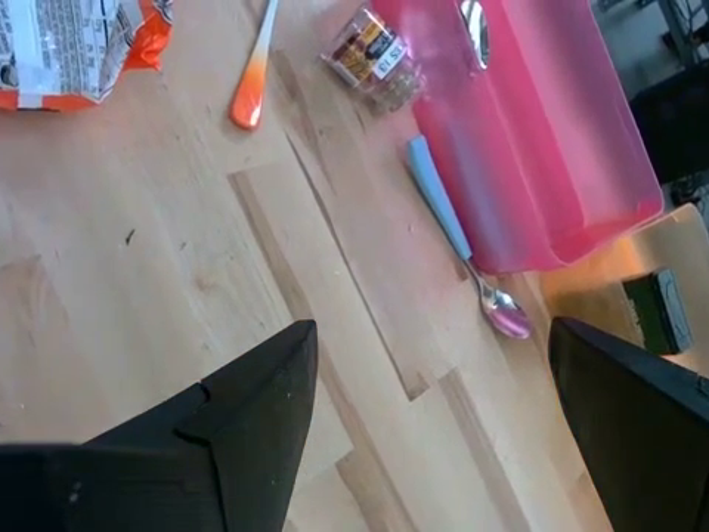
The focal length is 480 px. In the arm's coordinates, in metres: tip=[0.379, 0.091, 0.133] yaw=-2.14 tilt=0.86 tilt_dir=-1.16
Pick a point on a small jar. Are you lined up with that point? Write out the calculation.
Small jar: pixel (371, 53)
Spot straight below the gripper: (250, 383)
Gap right in the image ~ 0.040 m
Gap up in the image ~ 0.184 m
Image right, in the arm's axes = (cos(yaw), sin(yaw)) = (cos(-2.14), sin(-2.14)) = (-0.539, -0.842)
Image up, in the arm's axes = (-sin(yaw), cos(yaw)) = (0.842, -0.539)
Move = gap right * image right + gap up * image up = 0.040 * (-0.539, -0.842) + 0.184 * (0.842, -0.539) = (0.133, -0.133) m
Target = tip + move = (0.379, 0.091) + (0.133, -0.133) = (0.512, -0.042) m
Distance to move = sqrt(0.133**2 + (-0.133)**2) = 0.188 m
Lined up (within 0.02 m)? 0.188 >= 0.02, so no
